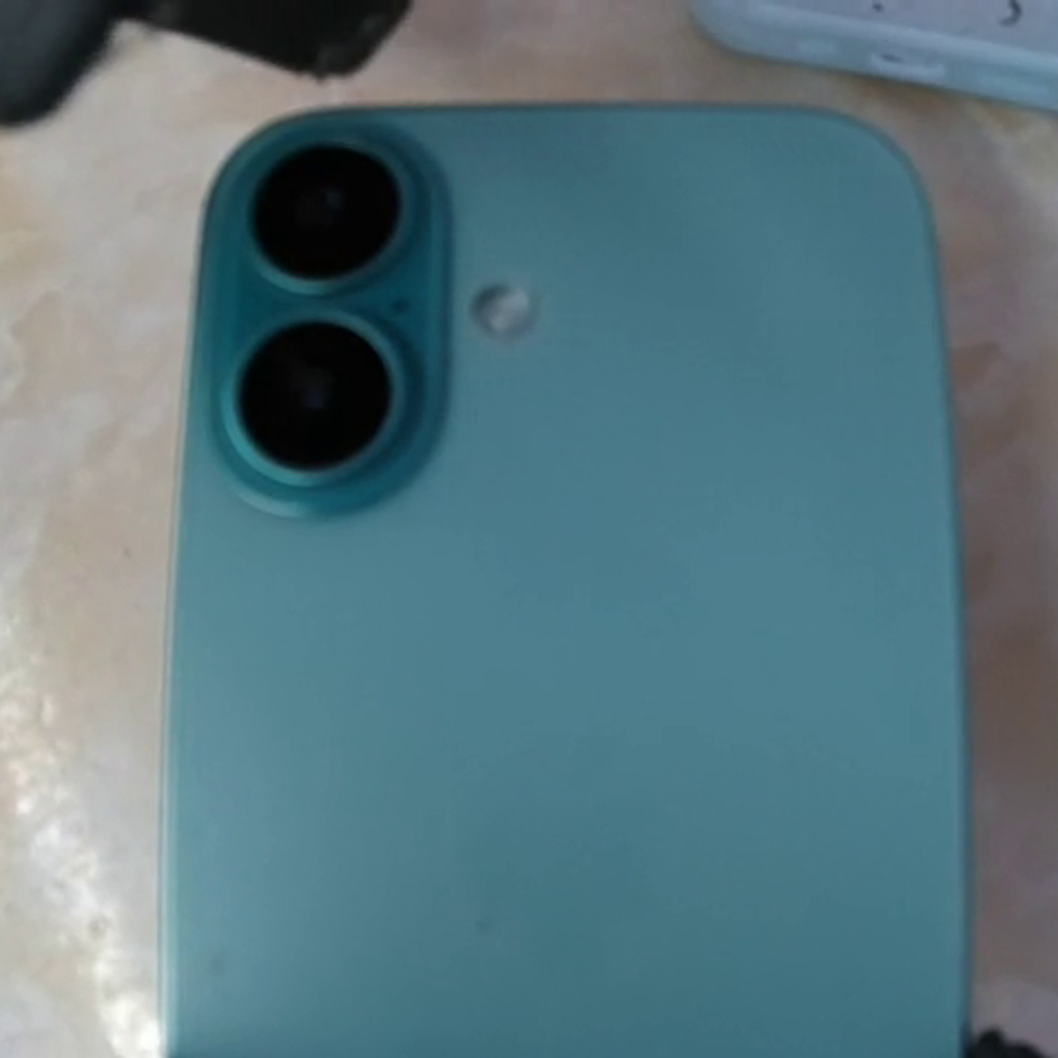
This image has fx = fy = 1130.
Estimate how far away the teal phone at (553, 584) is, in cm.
10.0
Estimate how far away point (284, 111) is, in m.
0.180
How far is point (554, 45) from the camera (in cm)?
17.7
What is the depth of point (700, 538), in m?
0.096
